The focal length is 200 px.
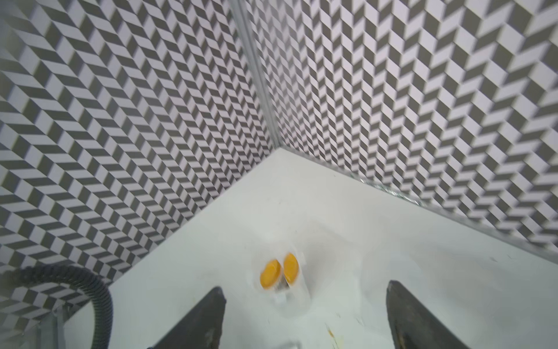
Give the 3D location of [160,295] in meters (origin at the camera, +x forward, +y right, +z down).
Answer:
(0.438, -0.301, 0.237)

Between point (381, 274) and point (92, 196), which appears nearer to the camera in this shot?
point (381, 274)

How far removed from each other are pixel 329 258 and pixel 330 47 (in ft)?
1.423

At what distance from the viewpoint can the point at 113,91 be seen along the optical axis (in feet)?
1.375

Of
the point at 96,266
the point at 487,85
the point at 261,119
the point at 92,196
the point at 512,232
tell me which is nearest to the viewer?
the point at 487,85

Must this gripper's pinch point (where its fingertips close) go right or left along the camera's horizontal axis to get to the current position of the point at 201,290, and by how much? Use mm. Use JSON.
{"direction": "left", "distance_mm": 202}

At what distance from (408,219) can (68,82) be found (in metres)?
0.754

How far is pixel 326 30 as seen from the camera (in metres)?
0.418

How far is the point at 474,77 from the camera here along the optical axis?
0.304 metres

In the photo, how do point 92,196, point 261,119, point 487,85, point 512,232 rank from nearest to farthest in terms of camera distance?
point 487,85 → point 512,232 → point 92,196 → point 261,119

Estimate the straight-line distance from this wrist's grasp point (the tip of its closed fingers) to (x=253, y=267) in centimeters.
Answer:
37.8

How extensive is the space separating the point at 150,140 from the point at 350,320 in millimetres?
591

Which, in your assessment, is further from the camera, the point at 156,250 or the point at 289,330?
the point at 156,250

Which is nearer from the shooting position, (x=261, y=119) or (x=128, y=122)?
(x=128, y=122)

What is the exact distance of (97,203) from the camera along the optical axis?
46.5 centimetres

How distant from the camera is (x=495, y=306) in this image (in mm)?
320

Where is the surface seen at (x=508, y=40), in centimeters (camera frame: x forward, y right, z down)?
(26.1, 28.9, -18.0)

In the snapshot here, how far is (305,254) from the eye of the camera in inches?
17.33

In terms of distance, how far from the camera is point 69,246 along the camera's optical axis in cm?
45.4

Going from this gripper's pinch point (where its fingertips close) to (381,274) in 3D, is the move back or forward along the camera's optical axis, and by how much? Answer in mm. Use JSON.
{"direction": "forward", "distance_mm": 291}

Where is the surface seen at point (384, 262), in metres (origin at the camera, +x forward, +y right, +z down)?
(0.401, 0.186, 0.154)

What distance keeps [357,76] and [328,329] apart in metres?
0.471

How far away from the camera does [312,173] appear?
2.084ft

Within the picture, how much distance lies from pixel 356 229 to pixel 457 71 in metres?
0.331

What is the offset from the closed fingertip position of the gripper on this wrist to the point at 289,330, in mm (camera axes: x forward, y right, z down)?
(251, -9, 195)

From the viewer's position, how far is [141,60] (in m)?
0.433

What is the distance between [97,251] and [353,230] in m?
0.650
